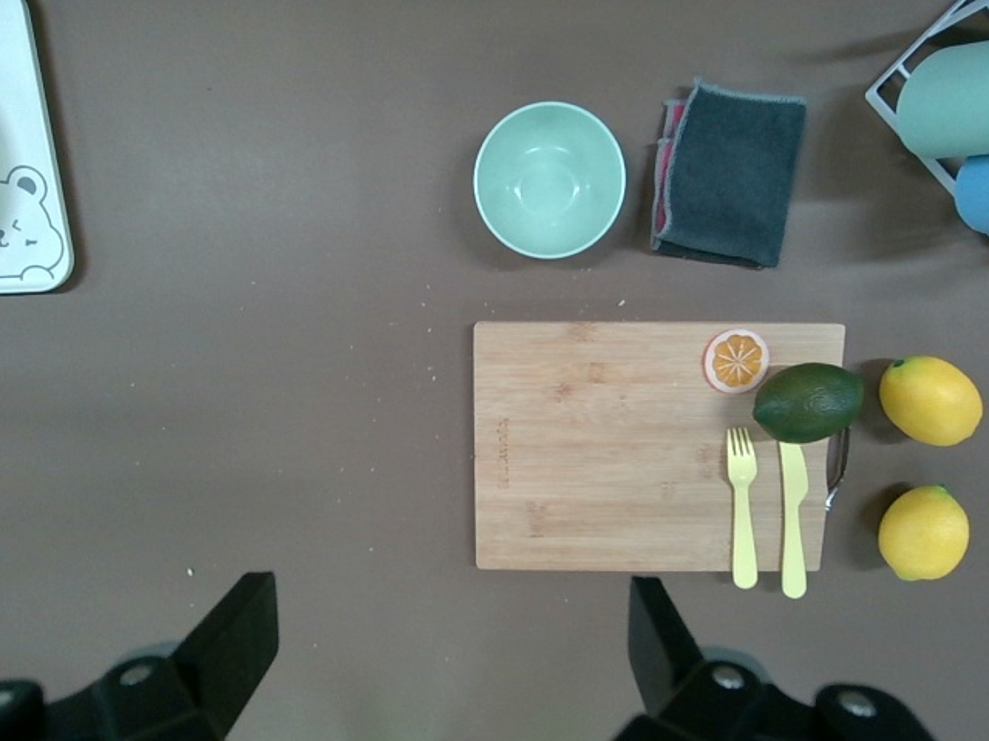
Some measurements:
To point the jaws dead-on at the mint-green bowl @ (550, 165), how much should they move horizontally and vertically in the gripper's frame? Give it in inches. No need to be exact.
right 2 in, then up 8 in
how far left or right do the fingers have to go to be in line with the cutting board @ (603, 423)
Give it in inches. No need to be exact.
right 4 in
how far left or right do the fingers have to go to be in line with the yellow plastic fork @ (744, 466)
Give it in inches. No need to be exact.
right 9 in
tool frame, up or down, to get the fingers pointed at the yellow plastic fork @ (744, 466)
down
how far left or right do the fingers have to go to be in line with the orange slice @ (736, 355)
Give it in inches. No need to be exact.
right 9 in
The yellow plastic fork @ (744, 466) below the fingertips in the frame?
no
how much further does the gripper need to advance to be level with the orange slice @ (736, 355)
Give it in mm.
around 366 mm
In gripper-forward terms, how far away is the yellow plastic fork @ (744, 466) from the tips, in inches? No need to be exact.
around 14 in
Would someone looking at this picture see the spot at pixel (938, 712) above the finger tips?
no
